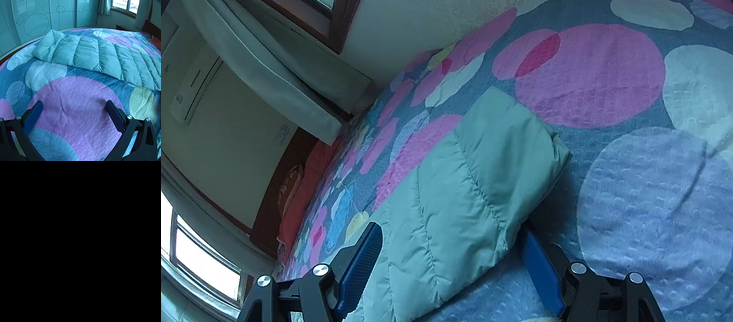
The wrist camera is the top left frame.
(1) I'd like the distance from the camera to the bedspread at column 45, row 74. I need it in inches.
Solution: ~5.2 inches
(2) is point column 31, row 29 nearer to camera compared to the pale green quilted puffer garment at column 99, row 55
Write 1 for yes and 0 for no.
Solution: 0
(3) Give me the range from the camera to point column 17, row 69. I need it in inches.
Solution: ~5.4 inches
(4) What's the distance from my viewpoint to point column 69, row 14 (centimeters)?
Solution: ~122.9 centimeters
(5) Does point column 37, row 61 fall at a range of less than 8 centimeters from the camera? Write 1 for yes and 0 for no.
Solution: 0
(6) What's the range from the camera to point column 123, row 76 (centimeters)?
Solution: ~13.2 centimeters
